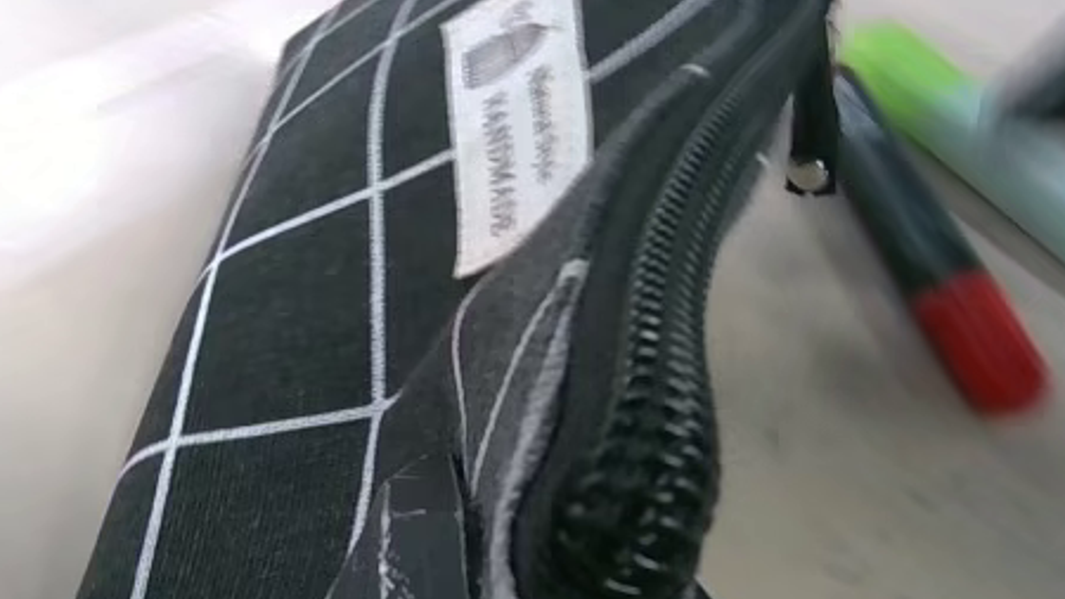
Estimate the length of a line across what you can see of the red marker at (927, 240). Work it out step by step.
Actual span ≈ 1.8 cm
Endpoints: (886, 268), (955, 223)
Span in the image = √((955 − 886)² + (268 − 223)²) = 82 px
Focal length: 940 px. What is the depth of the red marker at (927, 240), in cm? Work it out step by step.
Depth = focal length × actual span ÷ span in the image = 940 × 1.8 ÷ 82 = 20.6 cm
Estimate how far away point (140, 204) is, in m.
0.204
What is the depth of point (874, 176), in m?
0.225
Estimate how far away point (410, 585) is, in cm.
6.8
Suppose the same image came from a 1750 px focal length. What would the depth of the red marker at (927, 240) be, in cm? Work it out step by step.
Depth = focal length × actual span ÷ span in the image = 1750 × 1.8 ÷ 82 = 38.4 cm
